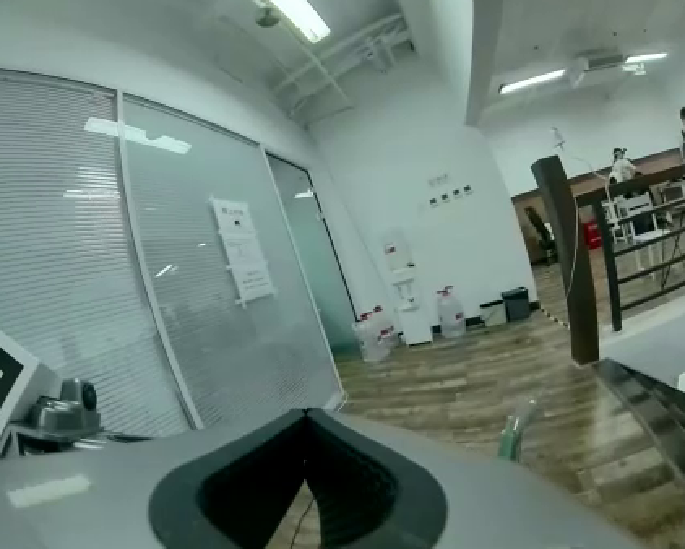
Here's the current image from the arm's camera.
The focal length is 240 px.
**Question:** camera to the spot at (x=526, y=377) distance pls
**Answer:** From the viewpoint of this photo, the spot at (x=526, y=377) is 1.41 m away.

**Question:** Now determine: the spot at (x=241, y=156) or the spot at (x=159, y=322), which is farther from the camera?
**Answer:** Between the spot at (x=241, y=156) and the spot at (x=159, y=322), the more distant from the lens is the spot at (x=241, y=156).

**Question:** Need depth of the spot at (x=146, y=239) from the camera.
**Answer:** The spot at (x=146, y=239) has a depth from the camera of 0.92 m.

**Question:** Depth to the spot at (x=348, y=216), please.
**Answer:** In this image, the depth of the spot at (x=348, y=216) is roughly 3.14 m.

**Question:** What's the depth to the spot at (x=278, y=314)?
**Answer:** The spot at (x=278, y=314) has a depth from the camera of 1.63 m.

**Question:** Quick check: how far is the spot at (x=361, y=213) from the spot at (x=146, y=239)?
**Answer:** The distance from the spot at (x=361, y=213) to the spot at (x=146, y=239) is 2.53 m.

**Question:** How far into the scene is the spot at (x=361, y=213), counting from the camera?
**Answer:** The z-distance from the camera to the spot at (x=361, y=213) is 3.10 m.

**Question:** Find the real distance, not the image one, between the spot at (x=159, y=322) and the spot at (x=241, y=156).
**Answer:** distance from the spot at (x=159, y=322) to the spot at (x=241, y=156) is roughly 1.46 m

